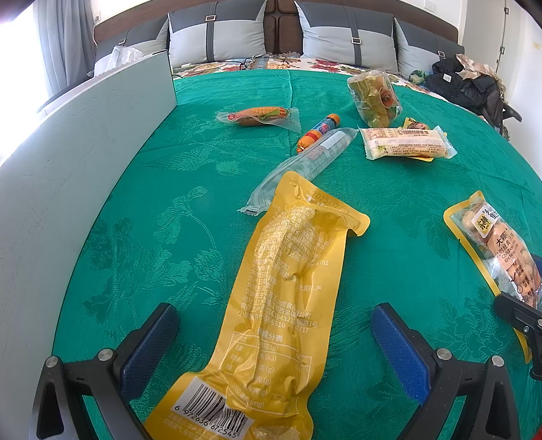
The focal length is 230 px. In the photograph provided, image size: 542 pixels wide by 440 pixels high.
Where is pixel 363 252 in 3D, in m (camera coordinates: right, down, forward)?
(0.058, 0.019, 0.133)

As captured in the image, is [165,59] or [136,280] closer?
[136,280]

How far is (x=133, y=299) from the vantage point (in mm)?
113

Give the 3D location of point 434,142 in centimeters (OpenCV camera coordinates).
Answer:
(16.5, -8.3, 17.8)

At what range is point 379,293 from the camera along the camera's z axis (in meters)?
0.114

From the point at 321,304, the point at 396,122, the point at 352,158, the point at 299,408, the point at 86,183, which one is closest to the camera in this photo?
the point at 299,408

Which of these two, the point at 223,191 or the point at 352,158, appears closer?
the point at 223,191

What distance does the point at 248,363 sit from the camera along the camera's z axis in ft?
0.241

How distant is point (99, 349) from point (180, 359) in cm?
5.7

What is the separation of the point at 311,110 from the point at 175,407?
322 millimetres

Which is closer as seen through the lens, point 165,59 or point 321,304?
point 321,304

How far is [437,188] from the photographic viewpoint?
0.178 meters

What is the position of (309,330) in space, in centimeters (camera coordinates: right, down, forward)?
(1.7, 5.0, 9.4)

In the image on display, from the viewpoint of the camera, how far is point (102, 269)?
0.125m

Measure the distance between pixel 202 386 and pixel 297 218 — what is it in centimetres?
9.1

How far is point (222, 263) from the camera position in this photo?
5.11 inches

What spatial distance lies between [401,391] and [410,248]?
9.3cm

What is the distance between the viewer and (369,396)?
7.7 cm

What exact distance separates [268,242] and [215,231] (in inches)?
1.98

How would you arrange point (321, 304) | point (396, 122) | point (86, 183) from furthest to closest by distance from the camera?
point (396, 122) > point (86, 183) > point (321, 304)

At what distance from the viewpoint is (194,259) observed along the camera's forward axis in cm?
13.2

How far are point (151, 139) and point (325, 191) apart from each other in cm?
21.7

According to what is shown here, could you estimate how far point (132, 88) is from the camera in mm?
188
